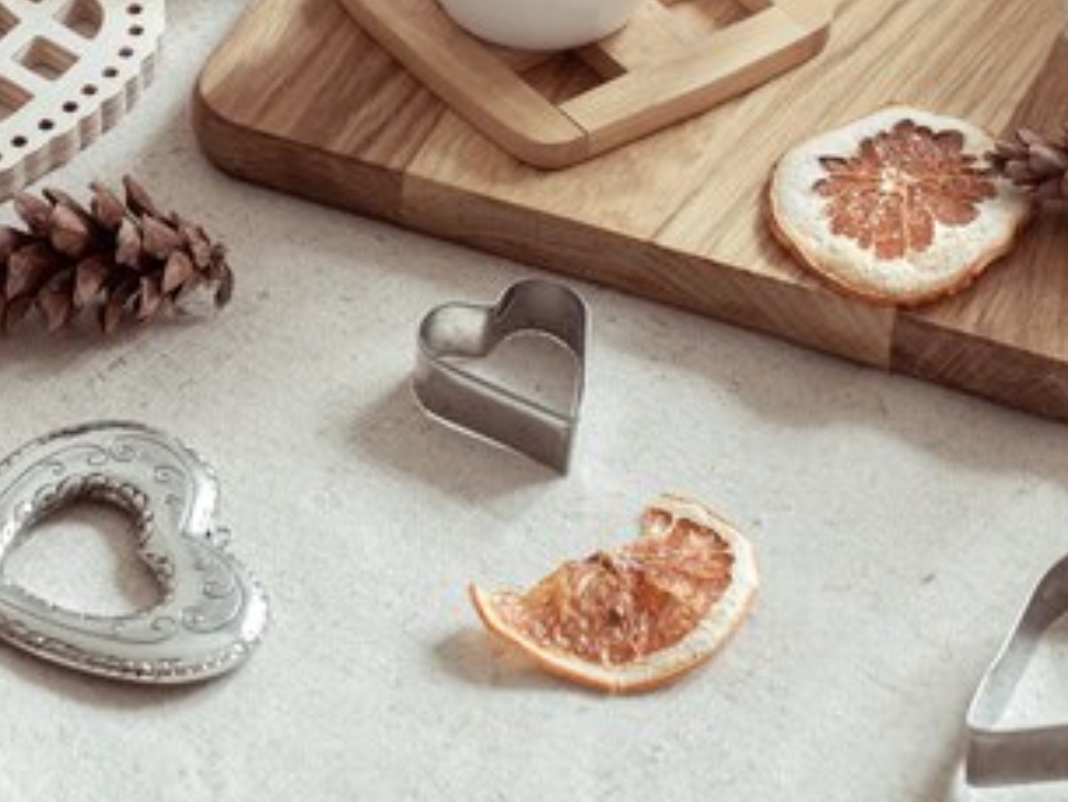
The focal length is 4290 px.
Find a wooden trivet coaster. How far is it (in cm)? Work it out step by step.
Position in the image: (621, 64)
Endpoints: (351, 19), (828, 33)
Apparent span = √((828 - 351)² + (33 - 19)²) = 477 px
Real span ≈ 11.5 cm
Depth = focal length × real span / apparent span = 4290 × 11.5 / 477 = 103.4 cm
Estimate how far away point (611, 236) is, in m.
1.000
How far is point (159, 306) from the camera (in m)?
0.991
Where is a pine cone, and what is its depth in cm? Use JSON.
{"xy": [54, 264], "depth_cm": 99.0}
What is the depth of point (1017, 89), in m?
1.037
